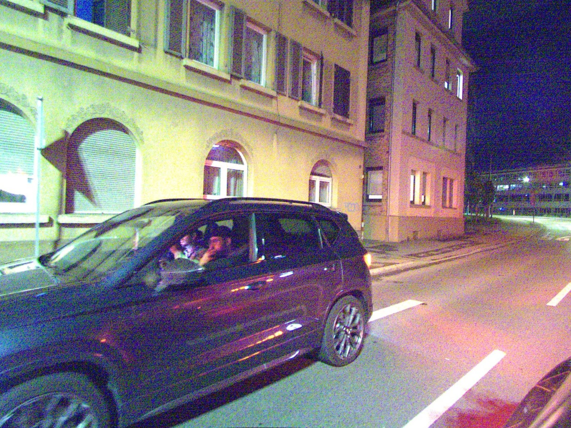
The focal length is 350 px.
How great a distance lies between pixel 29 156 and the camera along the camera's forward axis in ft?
19.1

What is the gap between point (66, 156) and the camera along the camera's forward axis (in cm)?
608

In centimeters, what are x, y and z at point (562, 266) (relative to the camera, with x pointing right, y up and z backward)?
(784, -144, -1064)

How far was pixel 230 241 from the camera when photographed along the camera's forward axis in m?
3.09

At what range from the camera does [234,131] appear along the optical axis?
29.3 ft

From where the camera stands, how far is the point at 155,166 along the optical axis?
735 cm

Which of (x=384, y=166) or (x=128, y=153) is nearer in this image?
(x=128, y=153)

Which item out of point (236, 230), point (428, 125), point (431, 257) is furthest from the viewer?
point (428, 125)

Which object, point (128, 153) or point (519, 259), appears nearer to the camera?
point (128, 153)

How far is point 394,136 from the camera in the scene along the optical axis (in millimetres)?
16025

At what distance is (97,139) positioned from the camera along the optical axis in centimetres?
665

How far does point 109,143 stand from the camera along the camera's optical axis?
6.85m

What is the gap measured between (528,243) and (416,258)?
1015 centimetres

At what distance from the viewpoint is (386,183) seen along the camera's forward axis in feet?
53.5

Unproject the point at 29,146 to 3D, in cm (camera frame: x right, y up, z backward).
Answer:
(-442, 112, -582)

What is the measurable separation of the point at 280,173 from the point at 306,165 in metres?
1.17

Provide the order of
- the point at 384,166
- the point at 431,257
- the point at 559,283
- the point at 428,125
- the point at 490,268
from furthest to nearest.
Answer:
the point at 428,125 → the point at 384,166 → the point at 431,257 → the point at 490,268 → the point at 559,283

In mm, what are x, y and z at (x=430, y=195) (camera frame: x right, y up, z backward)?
(7390, 905, -18622)

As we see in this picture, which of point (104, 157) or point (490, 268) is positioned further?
point (490, 268)

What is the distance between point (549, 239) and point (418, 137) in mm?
10157

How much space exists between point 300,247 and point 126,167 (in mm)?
4918

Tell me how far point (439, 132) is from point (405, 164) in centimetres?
438

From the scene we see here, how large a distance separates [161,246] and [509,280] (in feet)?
25.2
